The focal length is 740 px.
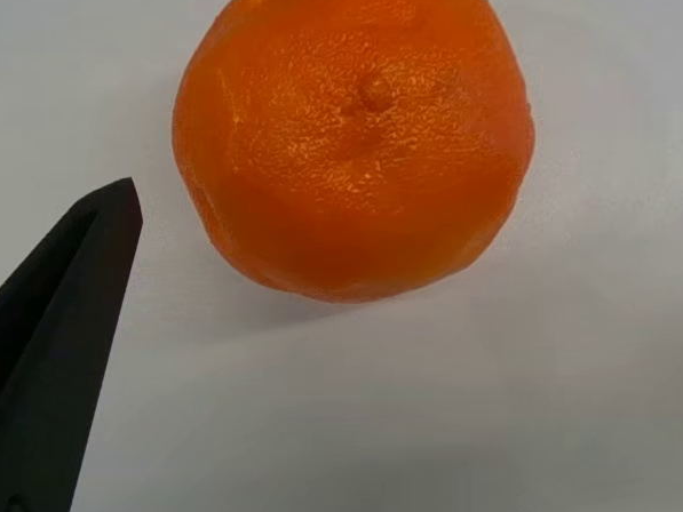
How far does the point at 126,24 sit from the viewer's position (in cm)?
20.4

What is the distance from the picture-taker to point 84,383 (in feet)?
0.321

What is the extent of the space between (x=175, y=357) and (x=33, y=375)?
0.390 ft

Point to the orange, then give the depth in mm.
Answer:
(355,119), 129 mm

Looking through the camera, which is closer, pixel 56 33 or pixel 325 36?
pixel 325 36

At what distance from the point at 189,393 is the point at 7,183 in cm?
7.6

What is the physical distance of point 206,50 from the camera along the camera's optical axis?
14.0cm

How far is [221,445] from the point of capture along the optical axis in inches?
7.81

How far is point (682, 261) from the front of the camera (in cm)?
19.9

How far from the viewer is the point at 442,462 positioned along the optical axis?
0.197 m

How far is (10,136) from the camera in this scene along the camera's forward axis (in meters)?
0.204

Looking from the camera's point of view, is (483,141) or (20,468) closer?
(20,468)

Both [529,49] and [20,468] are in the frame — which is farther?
[529,49]

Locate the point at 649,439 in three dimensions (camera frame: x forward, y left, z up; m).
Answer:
(0.196, -0.083, -0.049)

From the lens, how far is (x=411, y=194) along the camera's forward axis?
133 mm

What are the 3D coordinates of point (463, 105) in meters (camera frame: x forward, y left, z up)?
(0.133, -0.022, 0.027)

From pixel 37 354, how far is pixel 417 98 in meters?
0.076
